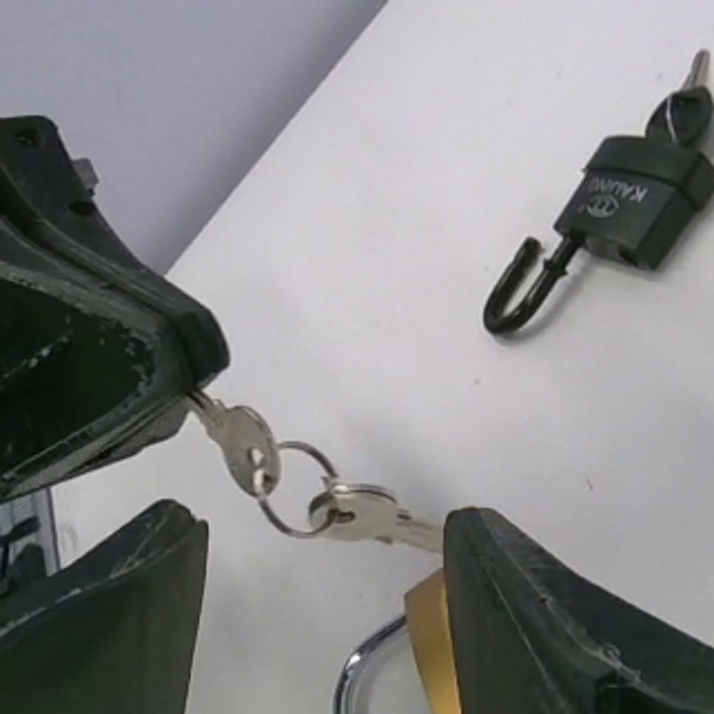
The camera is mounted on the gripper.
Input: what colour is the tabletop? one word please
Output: white
Input: Give the distance from the end effector fingertips to the key seen at (233, 444).
Output: About 3.5 cm straight-line.
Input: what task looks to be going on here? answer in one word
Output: unlocking
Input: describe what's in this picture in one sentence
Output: a dark gripper is near two keys joined by a metal ring on a white surface, with an open black padlock off to the right and part of a gold-coloured padlock at the bottom.
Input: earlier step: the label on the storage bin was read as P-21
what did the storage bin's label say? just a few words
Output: it said P-21
